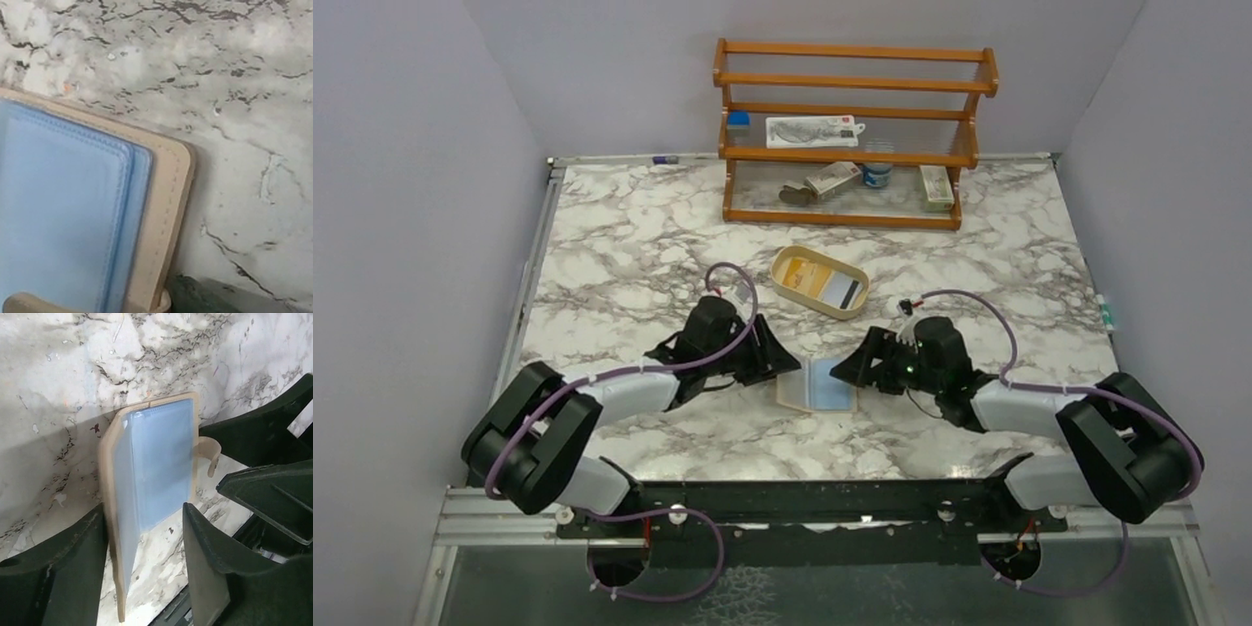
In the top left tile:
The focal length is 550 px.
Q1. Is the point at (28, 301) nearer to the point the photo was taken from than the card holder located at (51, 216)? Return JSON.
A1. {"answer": true}

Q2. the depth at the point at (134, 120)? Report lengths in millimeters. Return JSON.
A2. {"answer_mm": 162}

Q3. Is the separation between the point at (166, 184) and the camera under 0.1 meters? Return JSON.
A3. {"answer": false}

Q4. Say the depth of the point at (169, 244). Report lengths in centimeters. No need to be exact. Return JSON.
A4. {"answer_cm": 15}

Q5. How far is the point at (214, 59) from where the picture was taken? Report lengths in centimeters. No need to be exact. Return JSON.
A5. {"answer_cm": 15}

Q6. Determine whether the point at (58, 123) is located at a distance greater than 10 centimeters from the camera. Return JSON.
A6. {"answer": true}

